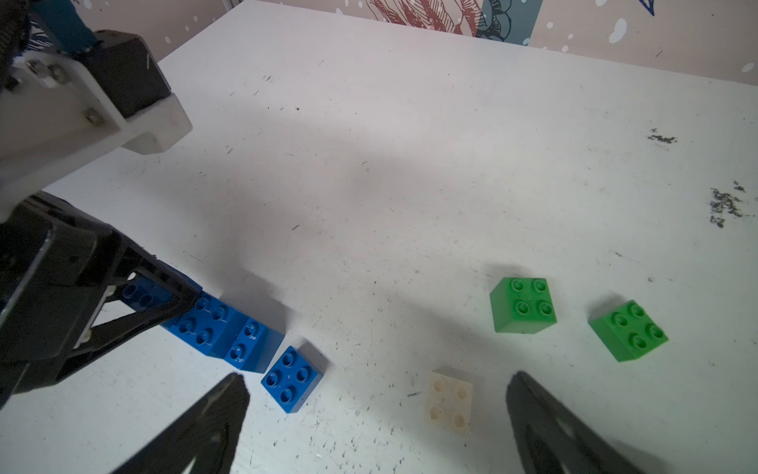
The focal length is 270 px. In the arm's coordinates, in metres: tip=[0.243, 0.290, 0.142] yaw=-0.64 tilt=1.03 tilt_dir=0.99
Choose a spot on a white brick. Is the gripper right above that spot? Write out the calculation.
White brick: at (450, 404)
Going straight down, the gripper lands at: (394, 401)
Gap right in the image: about 0.039 m
Gap up in the image: about -0.002 m
Image right, in the arm's axes = (cos(yaw), sin(yaw)) = (cos(-0.64), sin(-0.64)) = (0.802, -0.597)
Image up, in the arm's axes = (-sin(yaw), cos(yaw)) = (0.597, 0.802)
Move = gap right * image right + gap up * image up = 0.039 * (0.802, -0.597) + (-0.002) * (0.597, 0.802) = (0.030, -0.025) m
New position = tip + move = (0.243, 0.290) + (0.030, -0.025) = (0.273, 0.265) m
Distance to move = sqrt(0.030^2 + (-0.025)^2) = 0.039 m
Lined up (within 0.02 m)? 0.039 >= 0.02, so no
